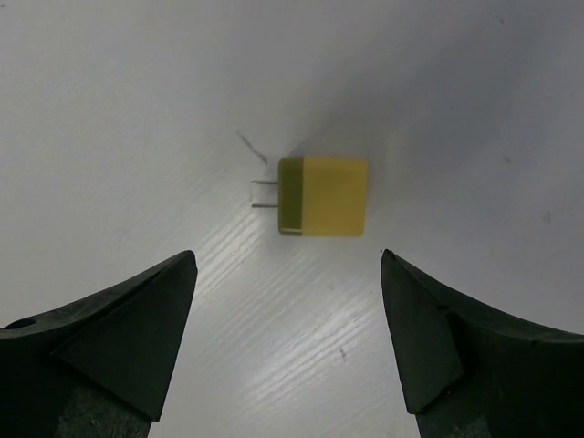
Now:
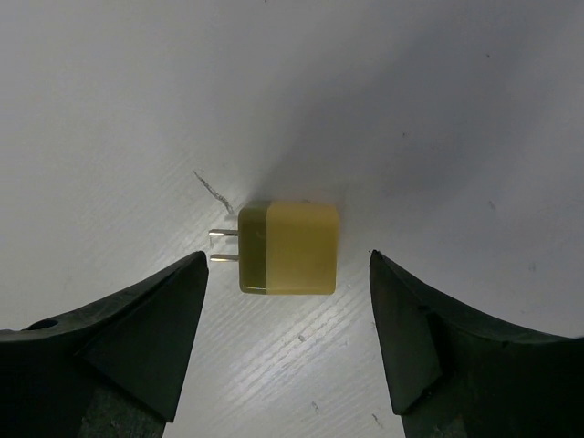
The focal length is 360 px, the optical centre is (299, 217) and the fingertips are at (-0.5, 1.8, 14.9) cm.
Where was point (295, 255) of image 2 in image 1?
[328, 200]
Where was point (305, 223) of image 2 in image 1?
[337, 171]
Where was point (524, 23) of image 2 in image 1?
out of view
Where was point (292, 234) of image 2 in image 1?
[325, 181]
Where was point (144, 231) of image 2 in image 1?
[192, 185]
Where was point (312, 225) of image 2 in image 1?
[343, 173]
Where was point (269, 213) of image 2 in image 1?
[305, 166]
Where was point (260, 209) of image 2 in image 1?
[297, 162]
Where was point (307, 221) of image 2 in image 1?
[339, 169]
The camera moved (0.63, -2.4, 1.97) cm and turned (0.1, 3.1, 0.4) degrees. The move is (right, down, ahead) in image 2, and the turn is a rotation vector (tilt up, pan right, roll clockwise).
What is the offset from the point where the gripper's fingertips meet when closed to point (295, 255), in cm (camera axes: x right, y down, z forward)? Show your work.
In image 1: (328, 200)
Lens distortion: small
Without the rotation = (328, 200) rotated by (-0.1, -3.1, -0.4) degrees = (308, 201)
Shift in y = 201 - 255 = -54 px
Pixels from centre = 201 - 217 = -16 px
Depth = (focal length × move down - pixels from centre × move ahead) / shift = (360 × (-2.4) - (-16) × 1.97) / (-54) = (-864 - (-31.52)) / (-54) = -832.48 / (-54) = 15.4 cm
Right of the camera = (x - centre x) × depth / focal length = (295 - 299) × 15.4 / 360 = -0.2 cm
Down from the camera = (y - centre y) × depth / focal length = (255 - 217) × 15.4 / 360 = 1.6 cm
From the fingertips = (right, down, depth) - fingertips = (-0.2, 1.6, 15.4) - (-0.5, 1.8, 14.9) = (0.3, -0.2, 0.5) cm
Is that point where the fingertips would close? yes
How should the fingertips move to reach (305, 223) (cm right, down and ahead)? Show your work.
In image 1: (337, 171)
Lens distortion: small
Without the rotation = (337, 171) rotated by (-0.1, -3.1, -0.4) degrees = (317, 172)
Shift in y = 172 - 223 = -51 px
Pixels from centre = 172 - 217 = -45 px
Depth = (focal length × move down - pixels from centre × move ahead) / shift = (360 × (-2.4) - (-45) × 1.97) / (-51) = (-864 - (-88.65)) / (-51) = -775.35 / (-51) = 15.2 cm
Right of the camera = (x - centre x) × depth / focal length = (305 - 299) × 15.2 / 360 = 0.3 cm
Down from the camera = (y - centre y) × depth / focal length = (223 - 217) × 15.2 / 360 = 0.3 cm
From the fingertips = (right, down, depth) - fingertips = (0.3, 0.3, 15.2) - (-0.5, 1.8, 14.9) = (0.8, -1.5, 0.3) cm
Is that point where the fingertips would close? maybe
